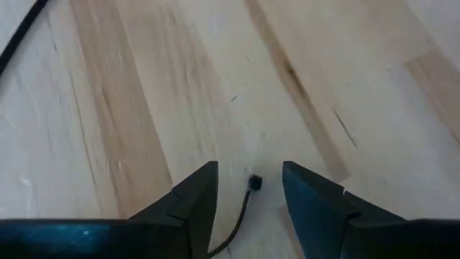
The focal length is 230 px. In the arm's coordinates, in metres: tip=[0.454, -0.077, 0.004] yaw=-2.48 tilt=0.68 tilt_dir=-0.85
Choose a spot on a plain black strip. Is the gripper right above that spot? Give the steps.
Plain black strip: at (24, 27)
Where the gripper would land: (252, 174)
Gap right in the picture ≈ -0.146 m
Gap up in the picture ≈ 0.094 m
Picture right, in the arm's axes = (cos(yaw), sin(yaw)) = (cos(-2.48), sin(-2.48)) = (-0.789, -0.614)
Picture up, in the arm's axes = (-sin(yaw), cos(yaw)) = (0.614, -0.789)
Move = gap right · picture right + gap up · picture up = -0.146 · (-0.789, -0.614) + 0.094 · (0.614, -0.789) = (0.173, 0.015) m
New position = tip + move = (0.454, -0.077) + (0.173, 0.015) = (0.627, -0.062) m
Length of the move = √(0.173² + 0.015²) = 0.174 m
Lined up (within 0.02 m)? 0.174 ≥ 0.02, so no
